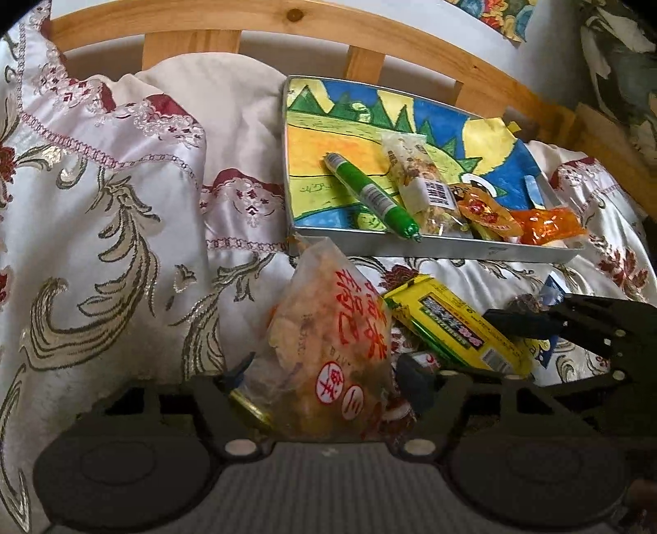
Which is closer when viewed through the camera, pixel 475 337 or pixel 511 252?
pixel 475 337

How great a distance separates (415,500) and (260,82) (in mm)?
372

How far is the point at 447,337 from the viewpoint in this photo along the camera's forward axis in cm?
17.4

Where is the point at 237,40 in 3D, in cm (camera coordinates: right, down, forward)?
(-10.6, -28.0, 25.2)

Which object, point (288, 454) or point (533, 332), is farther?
point (533, 332)

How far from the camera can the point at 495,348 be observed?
170 mm

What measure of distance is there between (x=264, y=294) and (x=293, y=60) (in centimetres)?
30.5

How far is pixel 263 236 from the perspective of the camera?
22.5 cm

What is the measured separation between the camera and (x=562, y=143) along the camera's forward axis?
18.50 inches

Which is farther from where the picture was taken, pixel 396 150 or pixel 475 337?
pixel 396 150

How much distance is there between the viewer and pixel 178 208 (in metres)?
0.16

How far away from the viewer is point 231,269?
19.9cm

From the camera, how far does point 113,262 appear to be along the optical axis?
116 millimetres

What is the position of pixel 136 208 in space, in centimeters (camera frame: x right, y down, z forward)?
(-10.6, -4.2, 13.8)

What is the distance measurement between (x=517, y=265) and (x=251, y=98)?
1.107 ft

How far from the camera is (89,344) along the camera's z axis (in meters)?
0.09

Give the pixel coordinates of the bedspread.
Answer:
[123, 206]

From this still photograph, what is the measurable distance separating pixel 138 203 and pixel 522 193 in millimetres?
429
